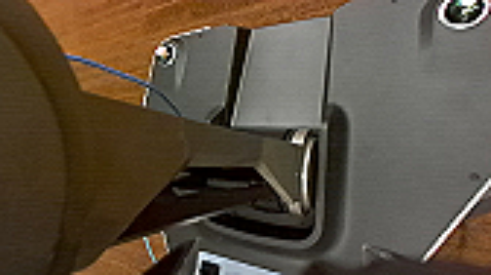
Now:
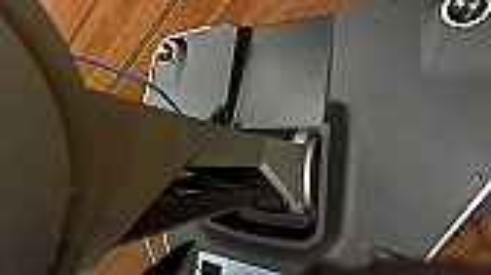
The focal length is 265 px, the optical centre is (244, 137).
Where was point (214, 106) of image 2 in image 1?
[214, 107]
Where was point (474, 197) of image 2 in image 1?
[474, 194]
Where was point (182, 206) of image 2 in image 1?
[181, 205]
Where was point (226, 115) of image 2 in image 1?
[225, 116]
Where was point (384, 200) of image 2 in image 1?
[382, 200]
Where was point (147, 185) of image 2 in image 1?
[144, 185]
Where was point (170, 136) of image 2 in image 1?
[167, 136]
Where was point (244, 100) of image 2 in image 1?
[243, 100]
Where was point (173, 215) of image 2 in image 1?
[171, 214]
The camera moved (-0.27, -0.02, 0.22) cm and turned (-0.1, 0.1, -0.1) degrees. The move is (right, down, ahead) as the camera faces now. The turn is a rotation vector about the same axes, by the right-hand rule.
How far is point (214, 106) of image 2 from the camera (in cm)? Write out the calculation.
Match in image 1: (214, 107)
Lens distortion: small
Without the rotation = (214, 107) rotated by (0.1, -0.1, 0.1) degrees = (214, 106)
Parallax in x = 214 - 214 = 0 px, too small to triangulate
Depth ~ 51.8 cm
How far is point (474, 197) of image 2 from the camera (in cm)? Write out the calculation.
Match in image 1: (474, 194)
Lens distortion: small
Without the rotation = (474, 194) rotated by (0.1, -0.1, 0.1) degrees = (473, 194)
Parallax in y = 194 - 197 = -3 px, too small to triangulate
Depth ~ 32.6 cm
